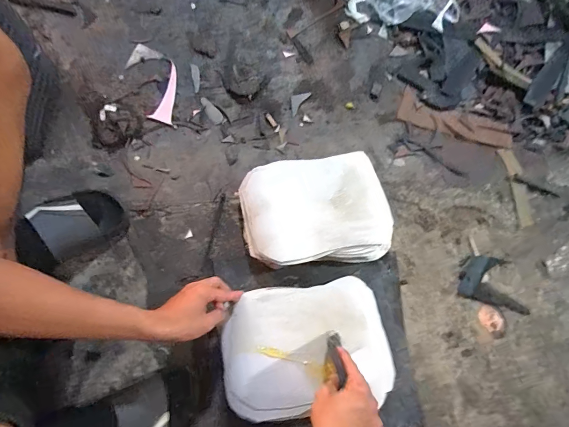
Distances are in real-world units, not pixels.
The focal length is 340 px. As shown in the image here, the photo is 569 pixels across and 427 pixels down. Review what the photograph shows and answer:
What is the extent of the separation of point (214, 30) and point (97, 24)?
27.6cm

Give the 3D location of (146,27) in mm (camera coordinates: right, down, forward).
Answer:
(-332, -445, 805)

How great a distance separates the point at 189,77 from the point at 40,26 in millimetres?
371

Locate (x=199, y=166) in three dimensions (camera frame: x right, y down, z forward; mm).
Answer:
(-178, -97, 702)

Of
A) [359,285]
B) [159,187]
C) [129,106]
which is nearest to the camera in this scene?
[359,285]

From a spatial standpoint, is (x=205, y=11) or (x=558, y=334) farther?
(x=205, y=11)

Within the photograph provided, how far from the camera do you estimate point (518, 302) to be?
2.112 feet

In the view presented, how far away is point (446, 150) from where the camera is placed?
2.421ft

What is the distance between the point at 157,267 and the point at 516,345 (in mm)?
678

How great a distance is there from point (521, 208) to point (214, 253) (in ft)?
2.052

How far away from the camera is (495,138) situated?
749 mm

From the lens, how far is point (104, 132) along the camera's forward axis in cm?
71.6

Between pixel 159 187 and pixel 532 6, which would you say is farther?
pixel 532 6

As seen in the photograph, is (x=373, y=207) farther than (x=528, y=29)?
No

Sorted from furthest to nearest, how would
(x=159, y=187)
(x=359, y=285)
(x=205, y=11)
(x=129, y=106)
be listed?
(x=205, y=11)
(x=129, y=106)
(x=159, y=187)
(x=359, y=285)

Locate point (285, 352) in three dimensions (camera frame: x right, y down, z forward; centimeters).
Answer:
(0.1, 22.3, 53.7)

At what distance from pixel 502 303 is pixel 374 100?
1.677 ft

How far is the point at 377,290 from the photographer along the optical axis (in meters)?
0.618

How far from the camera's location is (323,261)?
1.954ft

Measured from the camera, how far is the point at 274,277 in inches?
23.98

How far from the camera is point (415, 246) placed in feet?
2.178

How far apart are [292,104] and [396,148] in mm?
256

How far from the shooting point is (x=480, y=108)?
2.582ft
